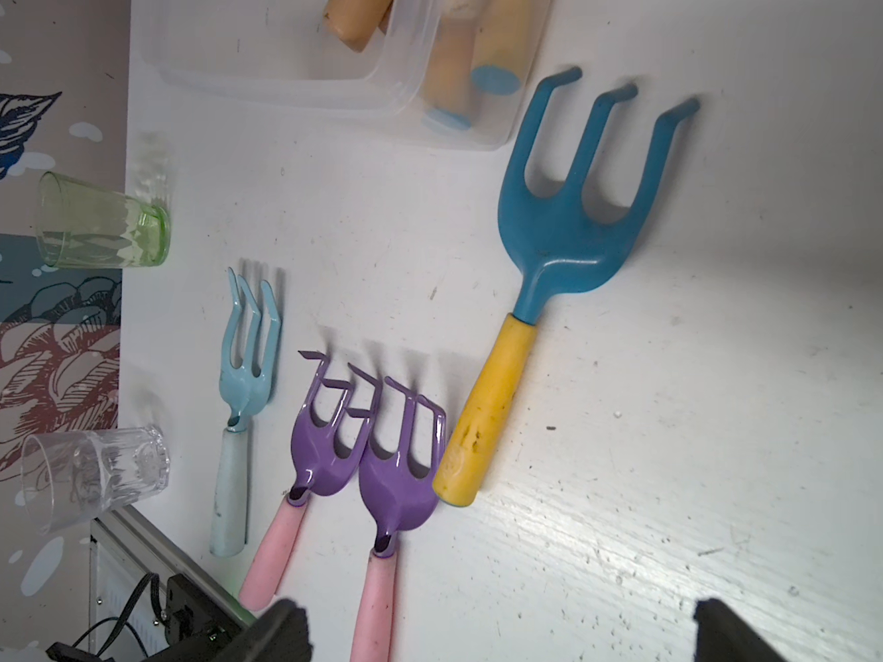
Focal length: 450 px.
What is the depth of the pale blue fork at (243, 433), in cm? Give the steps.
Actual size ≈ 20.0 cm
Opposite edges: (235, 554), (254, 298)
Apparent size = sqrt((254 - 235)^2 + (554 - 298)^2) = 257 px
Distance = focal length * actual size / apparent size = 450 * 20.0 / 257 = 35.0 cm
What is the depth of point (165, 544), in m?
0.464
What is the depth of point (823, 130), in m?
0.170
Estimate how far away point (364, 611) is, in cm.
28.3
